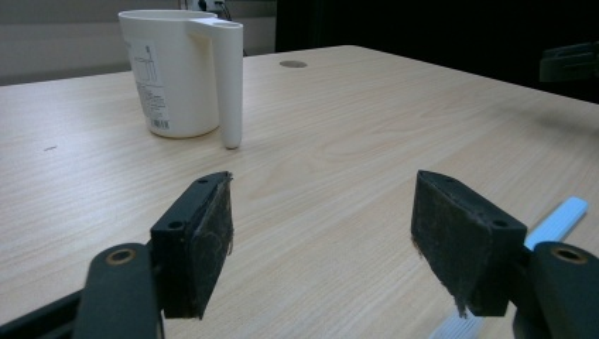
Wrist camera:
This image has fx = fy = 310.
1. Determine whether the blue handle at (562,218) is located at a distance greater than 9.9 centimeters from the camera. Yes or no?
yes
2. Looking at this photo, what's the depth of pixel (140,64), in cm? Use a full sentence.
The camera sees pixel (140,64) at a depth of 23.5 centimeters.
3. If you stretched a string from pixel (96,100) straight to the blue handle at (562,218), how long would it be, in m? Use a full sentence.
A string stretched from pixel (96,100) to the blue handle at (562,218) would measure 0.428 meters.
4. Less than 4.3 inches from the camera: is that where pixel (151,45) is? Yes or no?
no
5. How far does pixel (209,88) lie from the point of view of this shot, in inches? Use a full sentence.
Pixel (209,88) sits 10.1 inches from the camera.
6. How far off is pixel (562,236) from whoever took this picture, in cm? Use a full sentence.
Pixel (562,236) appears at a camera distance of 18.9 centimeters.
